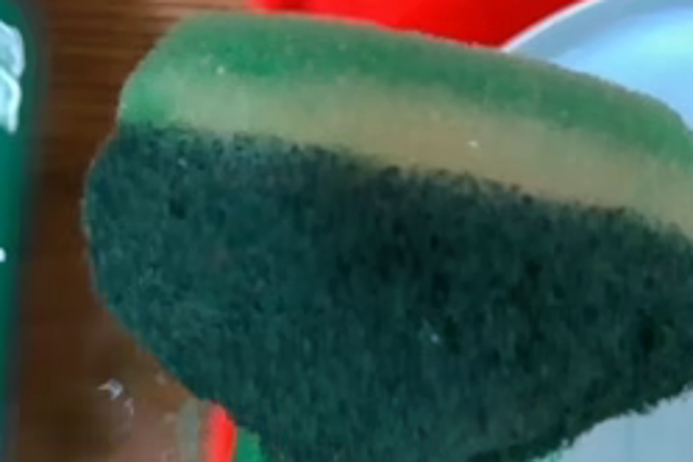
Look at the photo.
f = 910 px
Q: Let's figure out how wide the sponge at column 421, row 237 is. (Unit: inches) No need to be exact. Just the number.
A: 2
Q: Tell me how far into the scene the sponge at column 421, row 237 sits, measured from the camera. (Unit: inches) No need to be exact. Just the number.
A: 3
